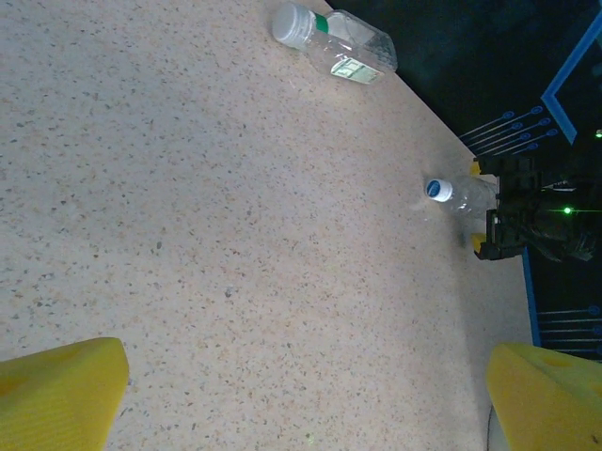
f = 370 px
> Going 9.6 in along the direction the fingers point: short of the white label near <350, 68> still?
Yes.
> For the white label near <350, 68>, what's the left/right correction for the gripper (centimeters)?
Right by 4.9 cm.
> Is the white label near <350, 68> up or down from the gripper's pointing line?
Up.
